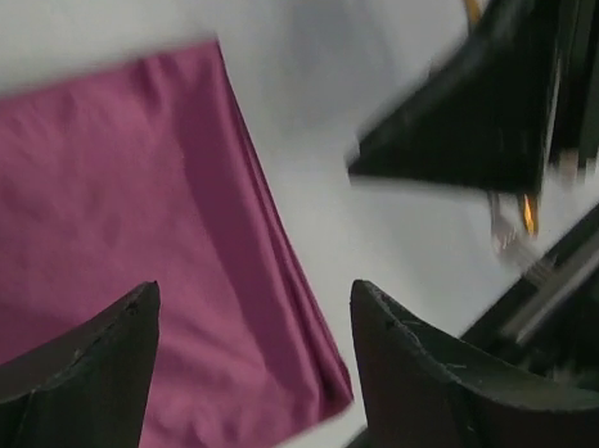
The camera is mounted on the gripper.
Question: Which way should the end effector shift to line up with the cloth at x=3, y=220, left or right? Tell me briefly.
Answer: Left.

Question: the depth at the cloth? Tell me briefly.
Answer: Maybe 9.7 in.

